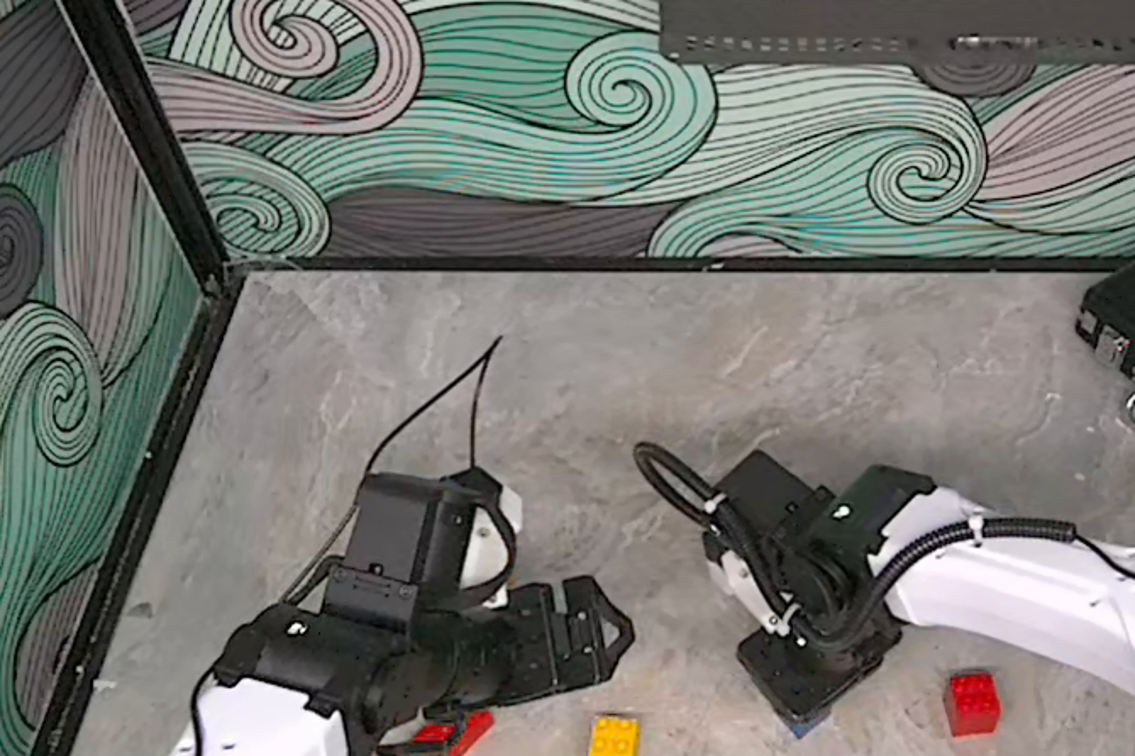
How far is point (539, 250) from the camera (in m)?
1.26
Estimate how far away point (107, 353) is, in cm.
109.5
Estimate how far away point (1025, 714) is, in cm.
93.7
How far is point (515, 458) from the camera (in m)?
1.10
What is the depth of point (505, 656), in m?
0.72
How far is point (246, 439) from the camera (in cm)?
110.1
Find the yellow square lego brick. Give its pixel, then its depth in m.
(615, 744), 0.880 m
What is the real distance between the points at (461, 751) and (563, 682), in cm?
23.4
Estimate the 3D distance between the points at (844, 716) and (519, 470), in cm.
35.5
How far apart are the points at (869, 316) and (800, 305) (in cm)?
6.9
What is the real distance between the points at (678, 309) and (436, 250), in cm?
26.9
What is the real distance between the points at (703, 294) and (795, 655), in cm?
49.6
